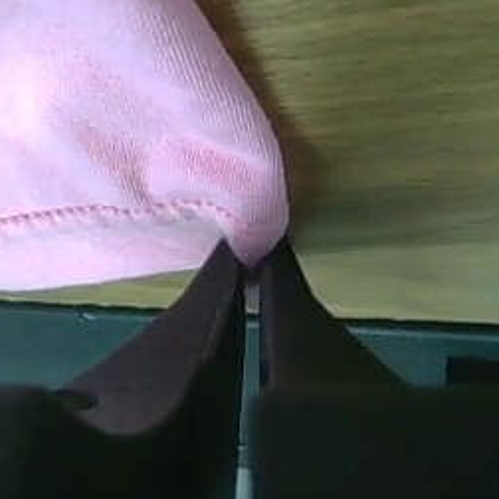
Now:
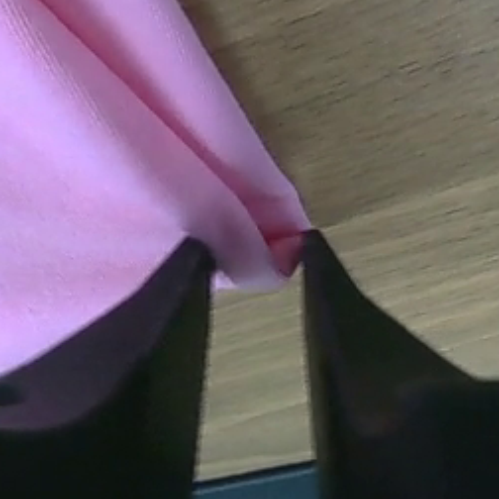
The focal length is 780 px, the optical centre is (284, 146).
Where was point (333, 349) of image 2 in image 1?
on the gripper
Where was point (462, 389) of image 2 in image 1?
on the gripper
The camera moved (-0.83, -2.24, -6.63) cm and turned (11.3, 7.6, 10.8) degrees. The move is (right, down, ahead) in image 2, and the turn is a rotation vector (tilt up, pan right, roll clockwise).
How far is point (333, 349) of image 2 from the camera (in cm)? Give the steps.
Same point in image 1: it moves with the camera, so can't triangulate
Depth by eye ≈ 9.0 cm
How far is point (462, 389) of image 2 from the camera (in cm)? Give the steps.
Same point in image 1: it moves with the camera, so can't triangulate
Depth by eye ≈ 3.4 cm
